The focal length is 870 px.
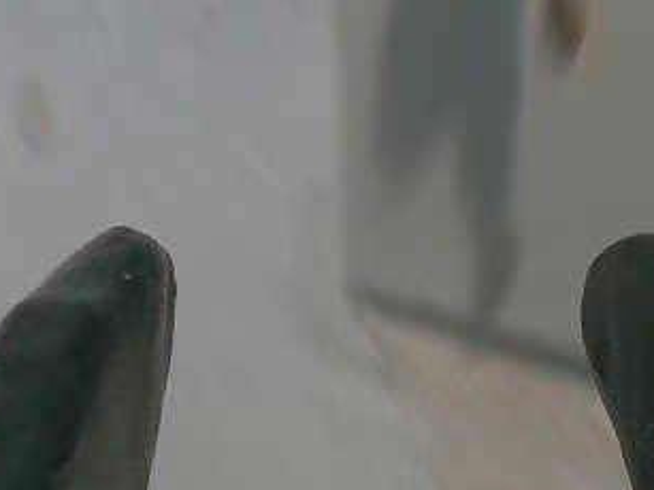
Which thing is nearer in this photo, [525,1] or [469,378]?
[525,1]

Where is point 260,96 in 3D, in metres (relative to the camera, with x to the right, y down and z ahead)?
(-0.017, -0.039, 0.225)

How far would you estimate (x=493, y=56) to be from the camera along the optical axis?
170 millimetres

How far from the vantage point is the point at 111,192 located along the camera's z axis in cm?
29.0

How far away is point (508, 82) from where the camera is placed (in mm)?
169

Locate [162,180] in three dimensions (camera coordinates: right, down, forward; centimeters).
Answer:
(-5.1, -2.0, 26.7)

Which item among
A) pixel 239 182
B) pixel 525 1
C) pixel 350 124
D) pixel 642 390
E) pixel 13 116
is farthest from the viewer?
pixel 13 116

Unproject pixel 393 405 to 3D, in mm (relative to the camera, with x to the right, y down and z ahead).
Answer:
(17, 42, 228)

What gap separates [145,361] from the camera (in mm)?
86

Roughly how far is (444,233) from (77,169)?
0.514 feet

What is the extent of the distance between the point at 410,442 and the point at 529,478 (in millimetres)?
36

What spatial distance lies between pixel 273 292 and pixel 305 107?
0.193ft

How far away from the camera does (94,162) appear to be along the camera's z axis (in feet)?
0.957

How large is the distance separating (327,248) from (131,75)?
8.7 centimetres

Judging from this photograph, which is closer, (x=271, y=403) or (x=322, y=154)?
(x=322, y=154)

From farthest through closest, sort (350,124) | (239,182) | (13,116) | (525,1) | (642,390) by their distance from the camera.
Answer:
(13,116)
(239,182)
(350,124)
(525,1)
(642,390)

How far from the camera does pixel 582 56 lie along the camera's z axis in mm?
156

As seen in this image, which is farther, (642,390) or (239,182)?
(239,182)

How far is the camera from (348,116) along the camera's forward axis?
20.5 cm

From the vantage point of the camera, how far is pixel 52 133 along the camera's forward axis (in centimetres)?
30.6

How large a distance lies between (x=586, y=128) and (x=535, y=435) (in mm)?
75

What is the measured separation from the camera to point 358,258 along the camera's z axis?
8.63 inches
